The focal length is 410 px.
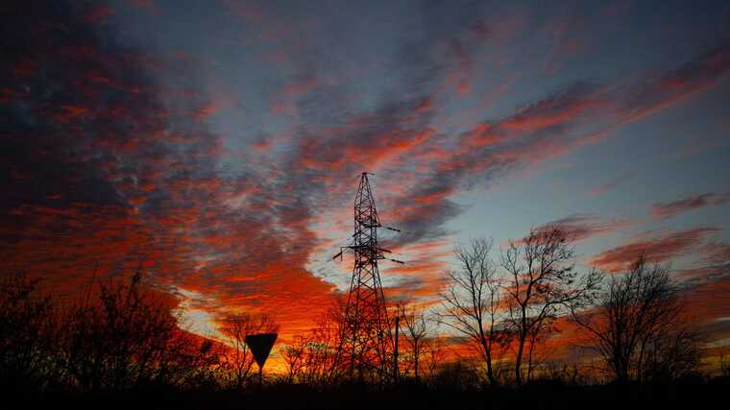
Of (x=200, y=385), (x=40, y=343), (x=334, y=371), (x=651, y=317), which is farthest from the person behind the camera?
(x=651, y=317)

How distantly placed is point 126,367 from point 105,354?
3.39ft

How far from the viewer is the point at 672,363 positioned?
1821 inches

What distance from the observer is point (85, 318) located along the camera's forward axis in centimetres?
1745

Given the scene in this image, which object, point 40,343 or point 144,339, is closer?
point 40,343

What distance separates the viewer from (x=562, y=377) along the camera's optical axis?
2427cm

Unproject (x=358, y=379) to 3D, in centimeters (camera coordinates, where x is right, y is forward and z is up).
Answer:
(-34, 2236, -959)

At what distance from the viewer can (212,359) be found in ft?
68.4

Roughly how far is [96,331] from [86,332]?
1.19 ft

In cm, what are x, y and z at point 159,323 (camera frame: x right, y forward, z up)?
(-980, 1948, -565)

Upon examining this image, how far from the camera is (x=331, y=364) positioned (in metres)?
26.9

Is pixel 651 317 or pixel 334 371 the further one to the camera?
pixel 651 317

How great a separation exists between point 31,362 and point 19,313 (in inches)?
73.3

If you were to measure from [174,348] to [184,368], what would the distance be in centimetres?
118

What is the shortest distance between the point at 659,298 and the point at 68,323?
171ft

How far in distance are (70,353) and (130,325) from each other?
2.59 meters

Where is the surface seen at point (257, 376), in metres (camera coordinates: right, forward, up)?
(-5.97, 22.72, -9.58)

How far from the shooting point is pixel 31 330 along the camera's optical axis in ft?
48.5

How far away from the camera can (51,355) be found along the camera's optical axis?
50.8 ft

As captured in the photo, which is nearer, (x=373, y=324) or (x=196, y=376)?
(x=196, y=376)

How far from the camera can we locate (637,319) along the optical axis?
44312 mm

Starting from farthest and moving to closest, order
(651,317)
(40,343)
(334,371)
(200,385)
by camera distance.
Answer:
(651,317), (334,371), (200,385), (40,343)

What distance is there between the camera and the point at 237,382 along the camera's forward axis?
20484mm
